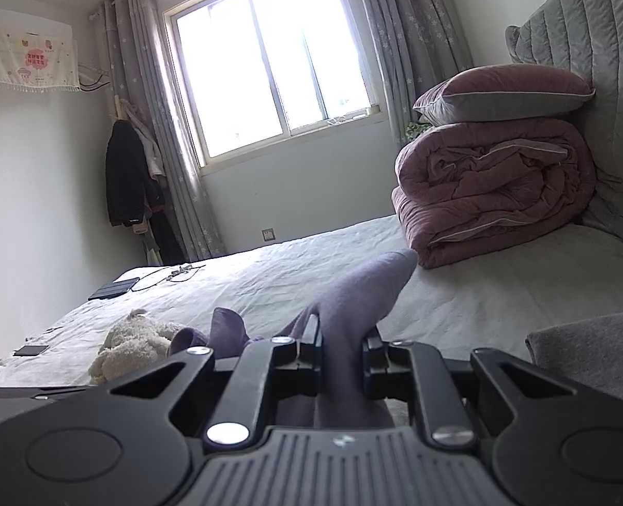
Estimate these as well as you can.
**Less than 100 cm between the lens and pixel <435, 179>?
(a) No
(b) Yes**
b

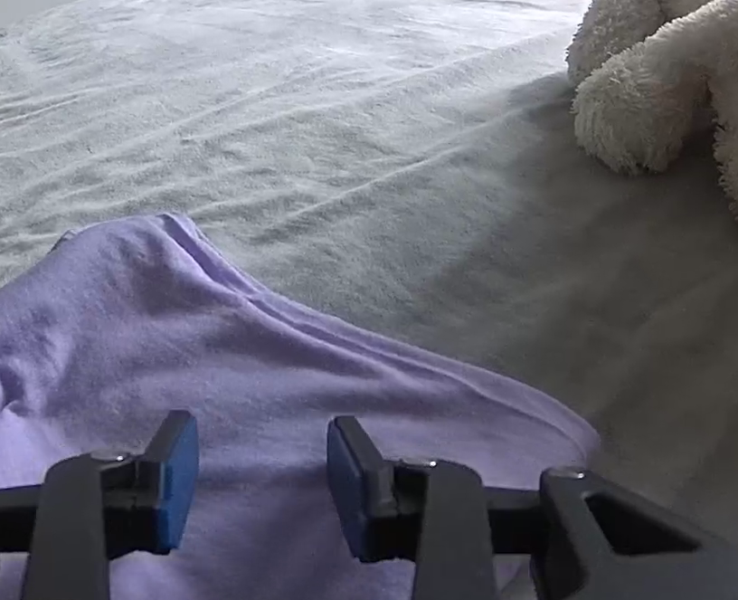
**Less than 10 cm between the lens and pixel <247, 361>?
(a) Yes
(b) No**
b

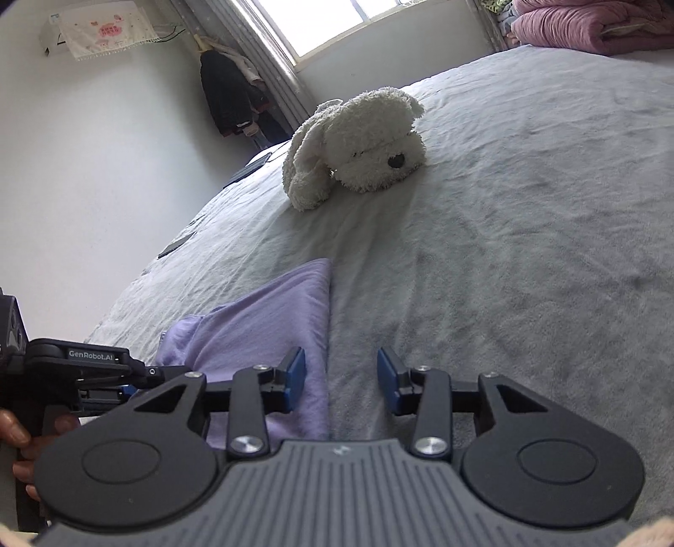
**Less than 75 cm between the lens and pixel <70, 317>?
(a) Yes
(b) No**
b

